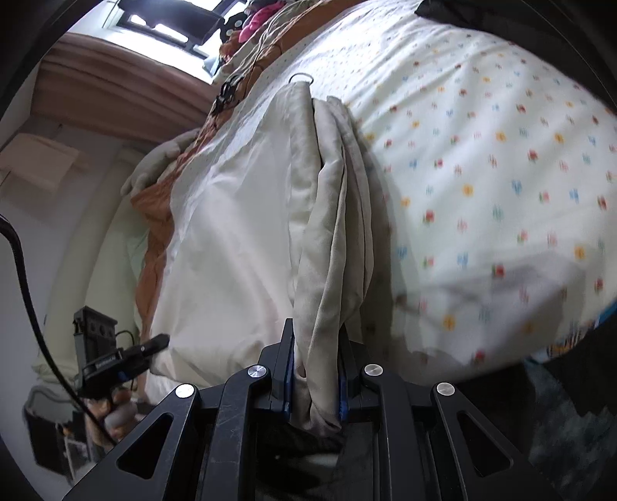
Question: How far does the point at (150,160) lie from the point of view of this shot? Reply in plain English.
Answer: That's 104.2 centimeters.

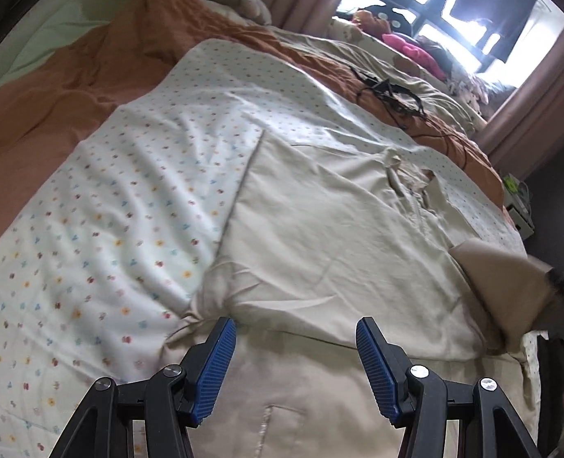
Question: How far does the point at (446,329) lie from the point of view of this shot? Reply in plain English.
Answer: That's 28.4 centimeters.

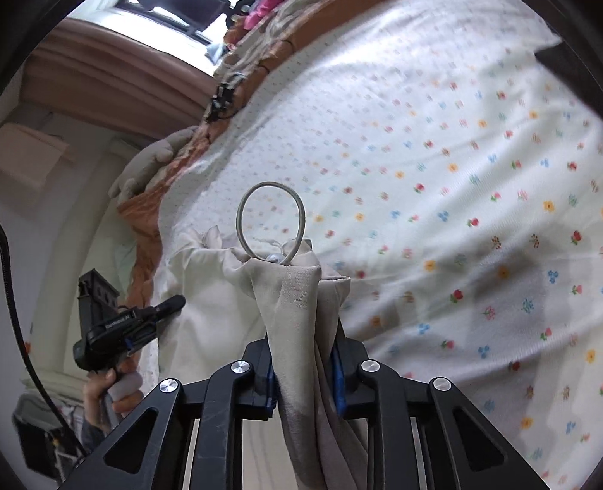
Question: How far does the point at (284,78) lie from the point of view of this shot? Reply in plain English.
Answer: That's 47.3 centimeters.

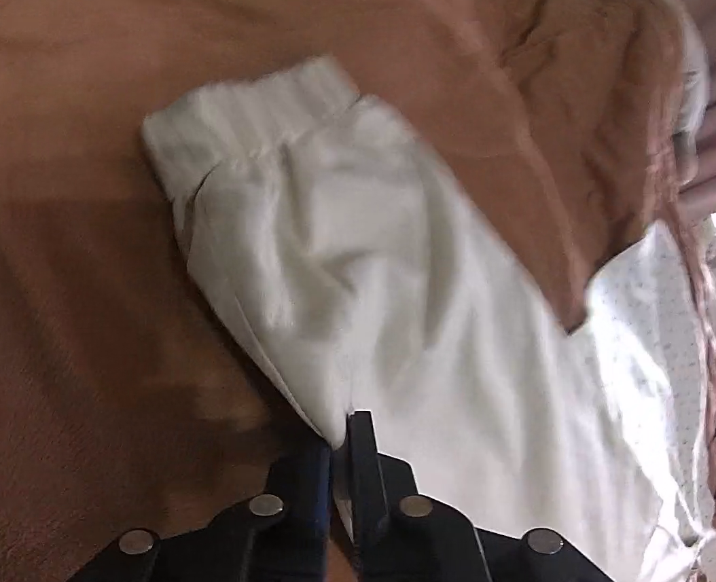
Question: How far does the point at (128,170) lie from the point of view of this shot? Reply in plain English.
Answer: That's 12.6 centimeters.

